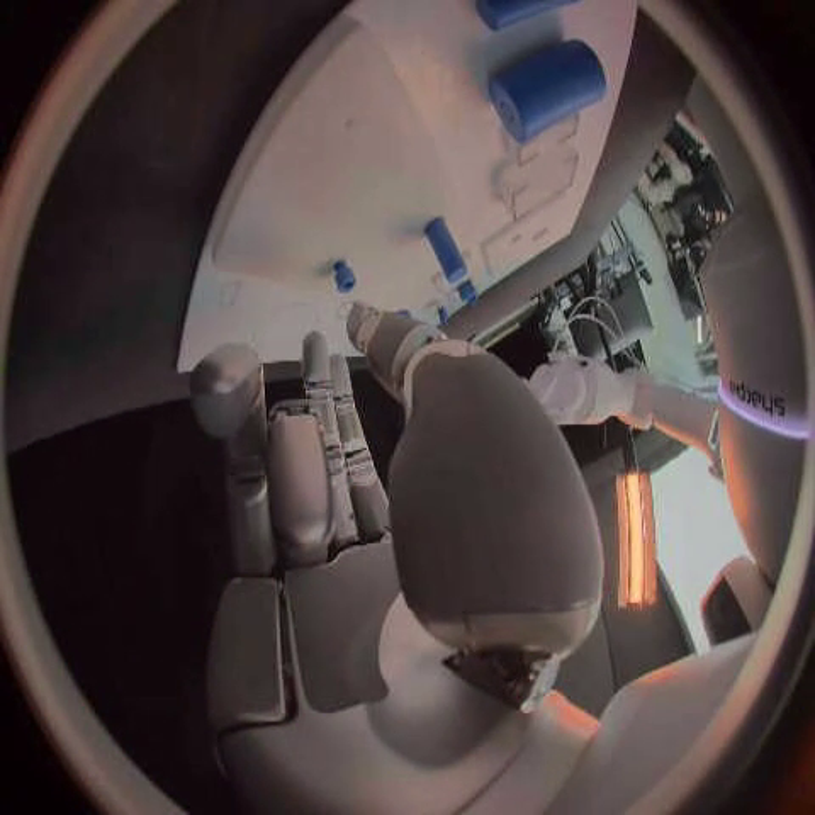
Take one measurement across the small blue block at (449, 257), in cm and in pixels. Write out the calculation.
Physical size ~ 4.2 cm
Endpoints: (433, 221), (459, 280)
Size in pixels = sqrt((459 - 433)**2 + (280 - 221)**2) = 64 px
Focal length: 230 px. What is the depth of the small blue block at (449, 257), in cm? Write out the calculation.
Depth = focal length * physical size / size in pixels = 230 * 4.2 / 64 = 15.1 cm
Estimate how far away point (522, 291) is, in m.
0.51
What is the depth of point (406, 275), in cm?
21.6
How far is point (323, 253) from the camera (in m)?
0.13
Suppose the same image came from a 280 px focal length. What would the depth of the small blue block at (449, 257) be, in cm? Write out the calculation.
Depth = focal length * physical size / size in pixels = 280 * 4.2 / 64 = 18.4 cm
